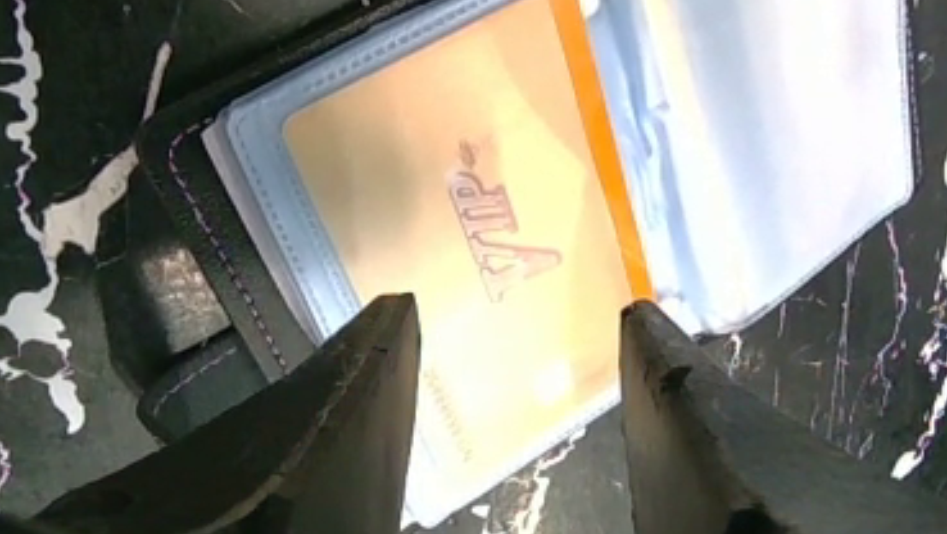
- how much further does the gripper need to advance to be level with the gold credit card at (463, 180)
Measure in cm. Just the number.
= 2.8
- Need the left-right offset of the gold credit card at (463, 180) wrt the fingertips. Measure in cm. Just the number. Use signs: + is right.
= -0.9
